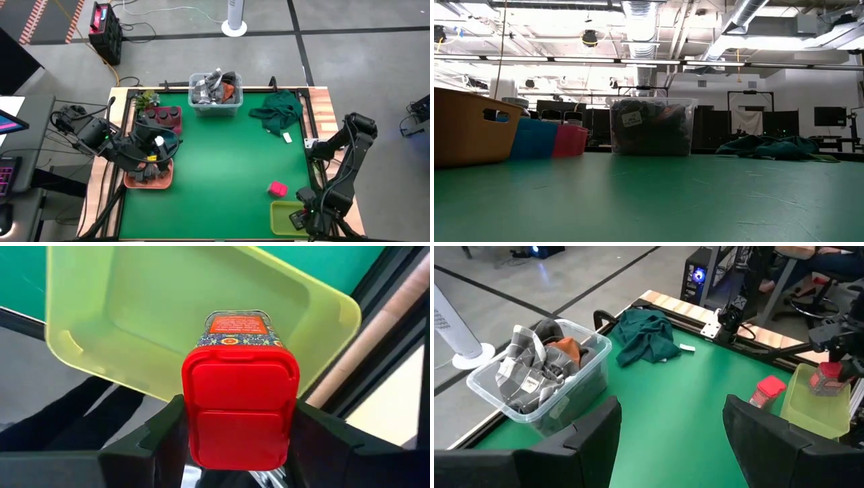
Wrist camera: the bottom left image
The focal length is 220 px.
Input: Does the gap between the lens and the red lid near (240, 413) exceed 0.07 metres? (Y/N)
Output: Y
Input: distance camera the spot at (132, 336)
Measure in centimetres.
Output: ~21.7 centimetres
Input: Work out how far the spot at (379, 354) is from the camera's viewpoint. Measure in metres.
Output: ~0.203 metres
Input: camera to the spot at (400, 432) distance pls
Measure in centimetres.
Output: ~26.1 centimetres
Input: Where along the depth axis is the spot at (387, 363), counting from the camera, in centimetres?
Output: ~20.2 centimetres
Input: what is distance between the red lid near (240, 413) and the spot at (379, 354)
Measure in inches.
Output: ~7.3 inches
